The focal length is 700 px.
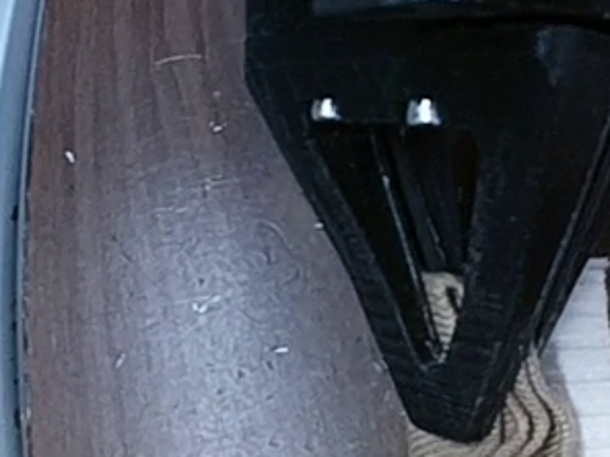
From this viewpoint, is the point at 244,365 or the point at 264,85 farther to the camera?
the point at 244,365

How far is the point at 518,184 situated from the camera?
3.69 inches

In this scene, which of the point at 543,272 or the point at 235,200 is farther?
the point at 235,200

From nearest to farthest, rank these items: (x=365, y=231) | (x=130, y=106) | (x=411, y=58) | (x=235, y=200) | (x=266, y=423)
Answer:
1. (x=411, y=58)
2. (x=365, y=231)
3. (x=266, y=423)
4. (x=235, y=200)
5. (x=130, y=106)

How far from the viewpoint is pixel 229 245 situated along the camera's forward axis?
0.171m

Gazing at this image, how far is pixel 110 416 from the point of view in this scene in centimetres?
16.0

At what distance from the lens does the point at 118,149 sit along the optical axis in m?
0.191

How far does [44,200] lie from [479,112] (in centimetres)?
13.8

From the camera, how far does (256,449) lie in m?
0.149

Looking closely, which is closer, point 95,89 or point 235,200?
point 235,200

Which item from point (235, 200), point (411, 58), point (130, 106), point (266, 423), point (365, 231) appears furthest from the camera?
point (130, 106)

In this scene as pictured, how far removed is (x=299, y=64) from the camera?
117 mm

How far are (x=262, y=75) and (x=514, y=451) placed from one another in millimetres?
83

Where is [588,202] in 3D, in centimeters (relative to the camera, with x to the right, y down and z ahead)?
(4.6, -0.4, 10.6)

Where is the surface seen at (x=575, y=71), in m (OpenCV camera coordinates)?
(0.035, -0.020, 0.084)

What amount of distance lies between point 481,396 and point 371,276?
1.14 inches

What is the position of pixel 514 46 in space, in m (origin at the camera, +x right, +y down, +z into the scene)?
(0.027, -0.023, 0.085)

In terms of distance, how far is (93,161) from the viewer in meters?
0.191

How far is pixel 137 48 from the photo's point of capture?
20.6 cm

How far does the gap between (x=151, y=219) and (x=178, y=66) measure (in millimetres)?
48

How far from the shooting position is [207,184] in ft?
0.588

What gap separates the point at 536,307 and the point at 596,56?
0.142ft

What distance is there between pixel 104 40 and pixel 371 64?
0.135 metres
